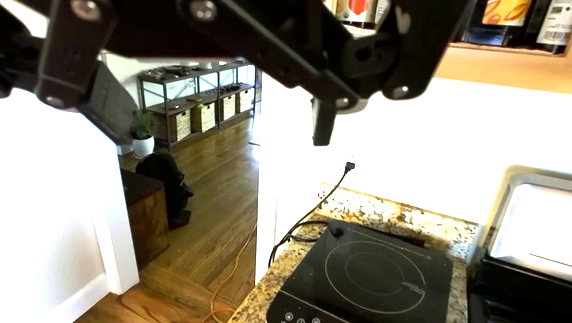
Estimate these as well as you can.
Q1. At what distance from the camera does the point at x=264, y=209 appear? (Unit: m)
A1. 1.11 metres

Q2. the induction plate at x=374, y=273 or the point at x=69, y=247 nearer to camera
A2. The induction plate at x=374, y=273

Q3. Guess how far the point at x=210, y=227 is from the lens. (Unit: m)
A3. 2.47 metres

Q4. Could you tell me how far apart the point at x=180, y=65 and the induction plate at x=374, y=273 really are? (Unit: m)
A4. 3.84 metres

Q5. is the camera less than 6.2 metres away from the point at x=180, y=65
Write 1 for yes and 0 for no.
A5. 1

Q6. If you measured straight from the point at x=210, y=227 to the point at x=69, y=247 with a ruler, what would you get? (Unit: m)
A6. 1.01 metres

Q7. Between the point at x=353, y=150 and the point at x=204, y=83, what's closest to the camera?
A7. The point at x=353, y=150

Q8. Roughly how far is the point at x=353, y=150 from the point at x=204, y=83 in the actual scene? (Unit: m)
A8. 3.74 metres

